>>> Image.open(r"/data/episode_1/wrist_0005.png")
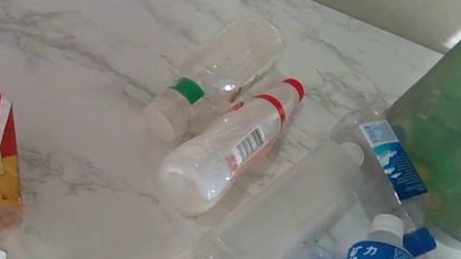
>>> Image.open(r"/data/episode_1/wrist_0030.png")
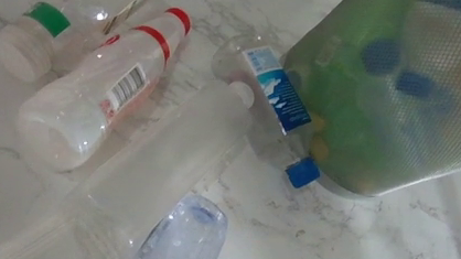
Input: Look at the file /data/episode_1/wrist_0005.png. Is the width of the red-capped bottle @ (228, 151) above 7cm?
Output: No
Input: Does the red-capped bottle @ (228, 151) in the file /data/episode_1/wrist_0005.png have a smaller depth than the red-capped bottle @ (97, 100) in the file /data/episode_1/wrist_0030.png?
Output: No
